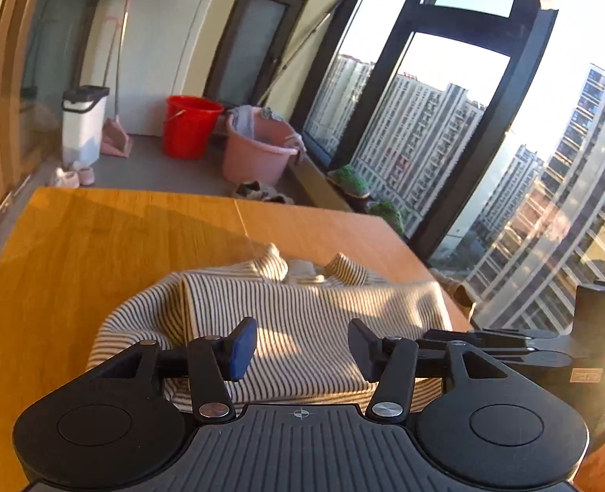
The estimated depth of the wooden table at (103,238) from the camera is 23.8 cm.
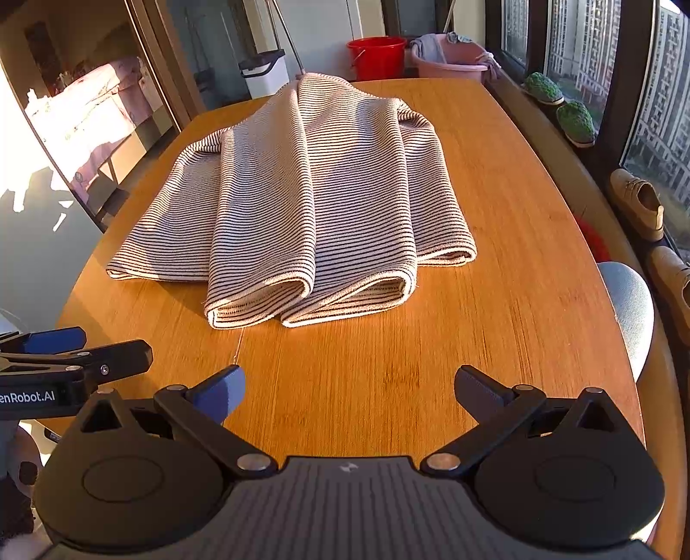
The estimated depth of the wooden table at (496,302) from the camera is 24.9 cm.
